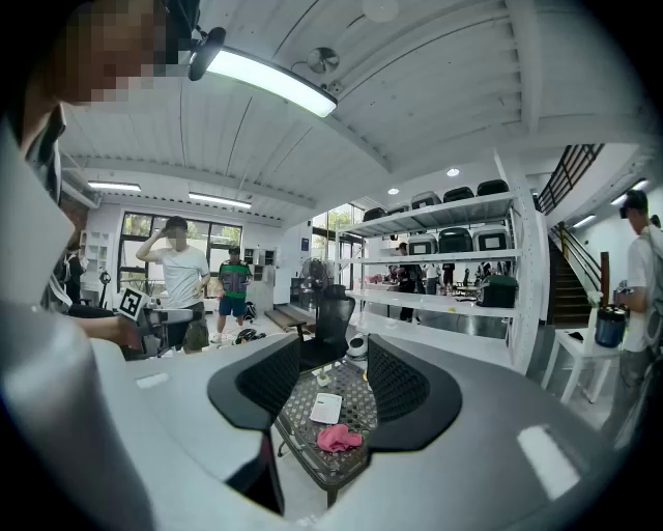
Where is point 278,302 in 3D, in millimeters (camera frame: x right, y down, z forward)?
(-1592, 1247, 4299)

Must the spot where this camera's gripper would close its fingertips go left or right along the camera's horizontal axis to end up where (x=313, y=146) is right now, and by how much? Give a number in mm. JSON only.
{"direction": "left", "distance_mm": 250}

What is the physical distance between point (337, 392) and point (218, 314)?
402.6 cm

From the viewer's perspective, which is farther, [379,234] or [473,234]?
[379,234]

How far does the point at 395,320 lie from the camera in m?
1.940

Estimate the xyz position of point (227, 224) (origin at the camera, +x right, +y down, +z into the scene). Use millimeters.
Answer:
(-3132, -1037, 4051)

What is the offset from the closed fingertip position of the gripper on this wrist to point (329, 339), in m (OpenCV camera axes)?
(-0.019, 0.652, 1.171)

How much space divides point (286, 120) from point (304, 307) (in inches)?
163.61

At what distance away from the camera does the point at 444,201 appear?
1.321m

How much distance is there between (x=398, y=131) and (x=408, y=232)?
1295 millimetres

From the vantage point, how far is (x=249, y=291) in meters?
3.807

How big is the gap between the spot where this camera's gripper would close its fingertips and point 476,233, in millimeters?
1568

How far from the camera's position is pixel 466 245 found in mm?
1104

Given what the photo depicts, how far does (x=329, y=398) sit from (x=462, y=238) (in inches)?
60.34

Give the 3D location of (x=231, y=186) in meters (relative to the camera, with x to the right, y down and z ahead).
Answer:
(-1.785, -1.291, 2.311)

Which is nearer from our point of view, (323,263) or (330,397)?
(330,397)

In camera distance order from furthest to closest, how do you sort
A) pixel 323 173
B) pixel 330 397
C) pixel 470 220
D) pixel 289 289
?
pixel 289 289, pixel 323 173, pixel 470 220, pixel 330 397

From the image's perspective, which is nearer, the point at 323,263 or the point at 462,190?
the point at 462,190

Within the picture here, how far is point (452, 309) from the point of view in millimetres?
1014

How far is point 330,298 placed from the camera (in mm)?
1862

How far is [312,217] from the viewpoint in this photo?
12.431 ft

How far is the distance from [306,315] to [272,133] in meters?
3.581

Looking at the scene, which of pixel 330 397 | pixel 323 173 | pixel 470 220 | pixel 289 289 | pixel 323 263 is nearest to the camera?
pixel 330 397

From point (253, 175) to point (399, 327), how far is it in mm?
3236

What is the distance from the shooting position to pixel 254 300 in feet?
12.680

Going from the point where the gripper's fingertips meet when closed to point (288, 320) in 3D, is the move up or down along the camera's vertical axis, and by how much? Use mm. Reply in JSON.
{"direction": "down", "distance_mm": 1363}

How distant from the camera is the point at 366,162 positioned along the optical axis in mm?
2069
